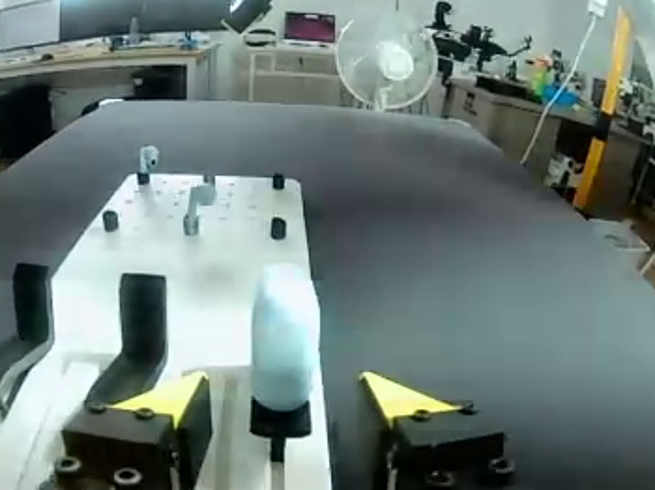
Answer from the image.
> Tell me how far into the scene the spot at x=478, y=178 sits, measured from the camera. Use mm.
The distance between the lens and the spot at x=478, y=178 is 444 mm.
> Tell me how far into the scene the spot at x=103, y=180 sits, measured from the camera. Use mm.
The distance between the lens and the spot at x=103, y=180 is 326 mm.
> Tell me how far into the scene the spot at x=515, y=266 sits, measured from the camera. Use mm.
The distance between the lens and the spot at x=515, y=266 is 282 mm.
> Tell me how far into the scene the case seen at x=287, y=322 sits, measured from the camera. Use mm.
The distance between the lens and the case seen at x=287, y=322 is 118 mm.
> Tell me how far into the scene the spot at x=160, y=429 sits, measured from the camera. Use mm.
The distance between the lens and the spot at x=160, y=429 is 68 mm.
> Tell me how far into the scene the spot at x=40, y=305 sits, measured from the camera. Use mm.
The distance between the lens and the spot at x=40, y=305 is 146 mm.
